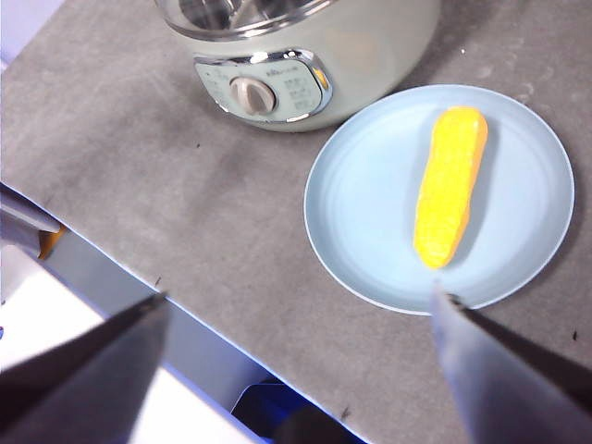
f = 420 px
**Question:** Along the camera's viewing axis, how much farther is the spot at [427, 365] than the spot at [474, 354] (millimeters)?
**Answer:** 190 mm

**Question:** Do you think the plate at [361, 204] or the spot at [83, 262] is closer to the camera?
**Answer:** the plate at [361, 204]

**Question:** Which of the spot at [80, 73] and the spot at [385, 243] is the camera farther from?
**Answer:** the spot at [80, 73]

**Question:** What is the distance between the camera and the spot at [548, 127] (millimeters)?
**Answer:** 312 mm

